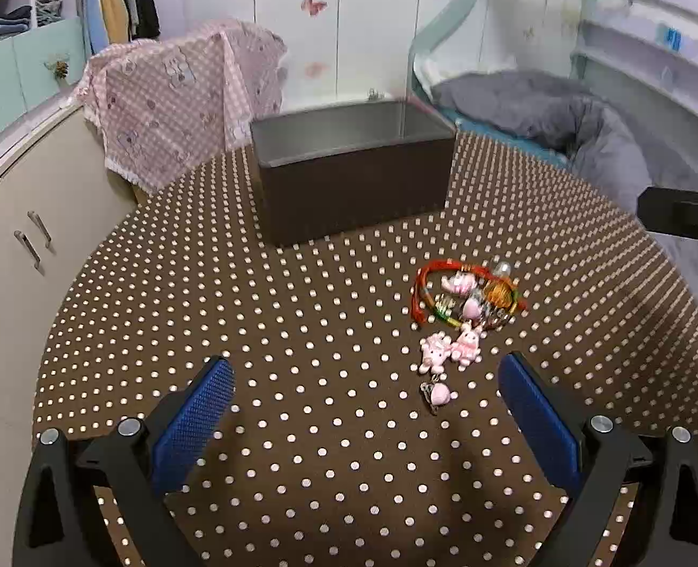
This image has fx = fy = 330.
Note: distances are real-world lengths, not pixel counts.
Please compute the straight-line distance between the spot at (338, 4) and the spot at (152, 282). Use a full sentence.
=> Measured point to point, the spot at (338, 4) and the spot at (152, 282) are 156.4 centimetres apart.
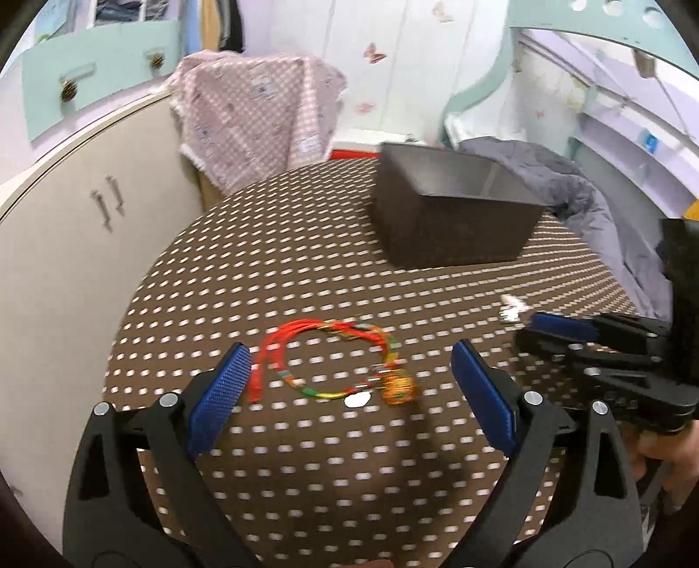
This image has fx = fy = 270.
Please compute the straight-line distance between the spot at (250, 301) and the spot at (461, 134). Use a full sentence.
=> Measured point to point, the spot at (250, 301) and the spot at (461, 134) are 153.6 centimetres apart.
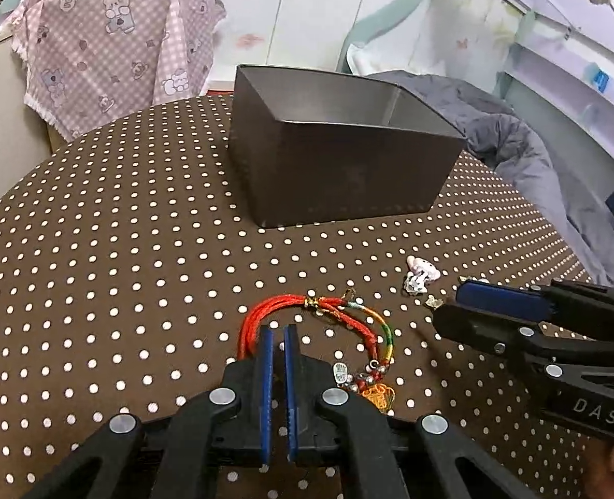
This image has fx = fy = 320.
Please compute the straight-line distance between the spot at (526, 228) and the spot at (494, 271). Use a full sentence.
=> Measured point to point, the spot at (526, 228) and the spot at (494, 271) are 11.8 centimetres apart.
